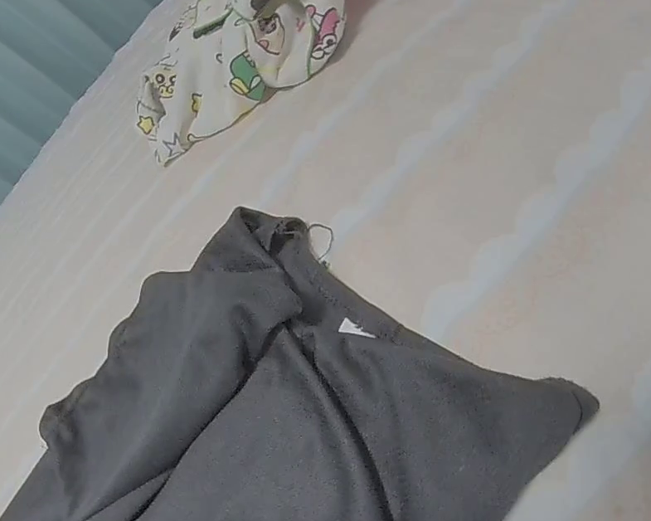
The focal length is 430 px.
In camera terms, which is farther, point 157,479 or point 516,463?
point 157,479

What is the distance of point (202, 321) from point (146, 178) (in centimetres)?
27.8

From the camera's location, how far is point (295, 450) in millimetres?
151

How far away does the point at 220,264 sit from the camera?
0.244 meters

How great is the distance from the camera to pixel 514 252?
6.86 inches

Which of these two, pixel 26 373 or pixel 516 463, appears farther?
pixel 26 373

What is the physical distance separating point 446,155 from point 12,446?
386mm

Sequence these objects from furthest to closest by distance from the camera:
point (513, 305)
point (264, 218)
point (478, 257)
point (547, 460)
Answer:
point (264, 218) > point (478, 257) > point (513, 305) > point (547, 460)

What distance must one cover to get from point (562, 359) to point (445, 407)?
0.043m

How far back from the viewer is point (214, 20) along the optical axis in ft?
1.234

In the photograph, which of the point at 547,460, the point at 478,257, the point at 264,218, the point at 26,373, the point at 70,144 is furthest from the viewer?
the point at 70,144

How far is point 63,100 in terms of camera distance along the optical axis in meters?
1.352

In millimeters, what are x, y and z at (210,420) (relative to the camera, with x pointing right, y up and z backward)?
(-49, -69, -177)

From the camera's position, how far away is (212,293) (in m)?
0.203

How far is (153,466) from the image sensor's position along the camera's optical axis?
0.173 meters

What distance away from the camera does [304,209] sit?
254mm

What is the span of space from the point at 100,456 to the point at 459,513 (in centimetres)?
18.9

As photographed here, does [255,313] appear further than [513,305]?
Yes

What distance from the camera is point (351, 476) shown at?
13.5cm

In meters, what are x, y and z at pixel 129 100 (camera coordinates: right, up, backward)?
(-0.298, 0.278, -0.672)

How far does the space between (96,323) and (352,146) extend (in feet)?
0.751

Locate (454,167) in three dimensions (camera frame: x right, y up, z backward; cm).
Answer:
(6.2, 4.5, -21.7)

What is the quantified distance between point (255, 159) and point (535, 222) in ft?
0.648
